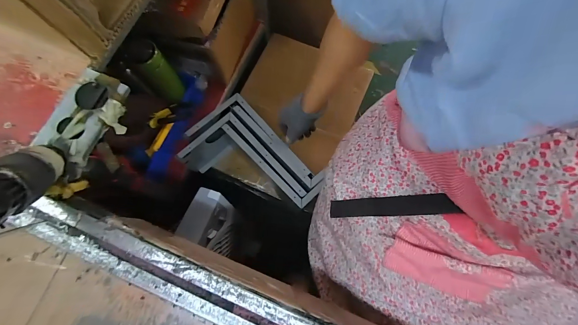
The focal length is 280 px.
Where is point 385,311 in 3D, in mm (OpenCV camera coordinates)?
(124, 191, 359)

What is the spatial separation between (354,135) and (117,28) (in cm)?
33.5

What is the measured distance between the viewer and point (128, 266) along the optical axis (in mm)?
280

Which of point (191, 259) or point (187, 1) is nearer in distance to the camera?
point (191, 259)

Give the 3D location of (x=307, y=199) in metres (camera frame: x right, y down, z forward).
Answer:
(0.041, 0.078, 0.596)

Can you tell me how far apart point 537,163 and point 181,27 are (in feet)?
2.07

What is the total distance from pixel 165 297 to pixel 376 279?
0.25 metres

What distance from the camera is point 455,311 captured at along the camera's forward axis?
0.35m

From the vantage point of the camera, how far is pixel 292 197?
60.0 centimetres

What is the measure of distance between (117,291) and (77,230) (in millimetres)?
75

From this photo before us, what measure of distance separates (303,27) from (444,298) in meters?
0.86

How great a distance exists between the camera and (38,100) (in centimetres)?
33.0

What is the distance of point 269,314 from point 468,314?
0.26 meters

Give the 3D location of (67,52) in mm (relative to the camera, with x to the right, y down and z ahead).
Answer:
(-273, -136, 345)

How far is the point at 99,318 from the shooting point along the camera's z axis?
0.27m

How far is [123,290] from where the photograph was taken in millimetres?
279

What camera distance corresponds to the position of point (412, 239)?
0.37 meters

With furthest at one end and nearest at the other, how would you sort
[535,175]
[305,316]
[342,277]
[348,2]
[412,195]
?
[342,277] > [412,195] > [305,316] > [348,2] > [535,175]

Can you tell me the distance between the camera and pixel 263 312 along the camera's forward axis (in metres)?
0.27

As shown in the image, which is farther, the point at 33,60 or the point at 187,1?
the point at 187,1

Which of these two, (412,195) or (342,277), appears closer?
(412,195)

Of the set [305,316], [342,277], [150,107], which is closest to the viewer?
[305,316]

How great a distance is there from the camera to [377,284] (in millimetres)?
361
